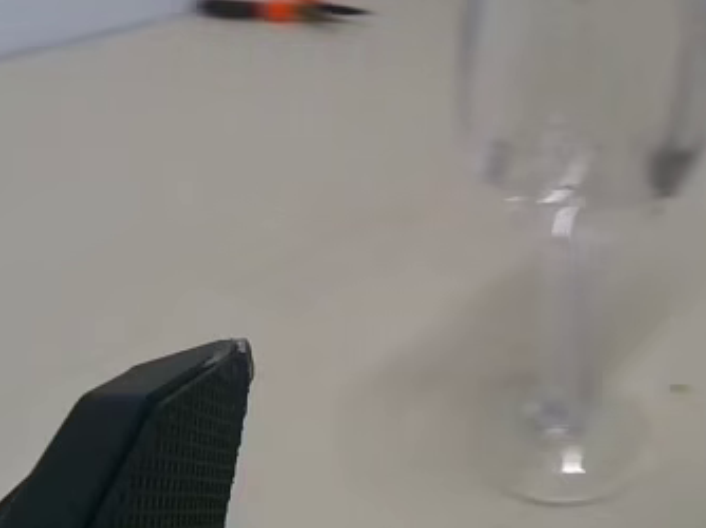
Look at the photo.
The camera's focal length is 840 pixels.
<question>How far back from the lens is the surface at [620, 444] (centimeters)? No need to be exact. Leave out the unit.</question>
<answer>27</answer>
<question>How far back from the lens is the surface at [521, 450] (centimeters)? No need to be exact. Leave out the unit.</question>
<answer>27</answer>
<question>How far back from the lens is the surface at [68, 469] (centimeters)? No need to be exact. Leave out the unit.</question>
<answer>7</answer>
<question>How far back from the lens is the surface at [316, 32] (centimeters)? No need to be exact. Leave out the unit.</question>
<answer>70</answer>
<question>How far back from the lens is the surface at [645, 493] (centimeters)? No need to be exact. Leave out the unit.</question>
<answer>25</answer>
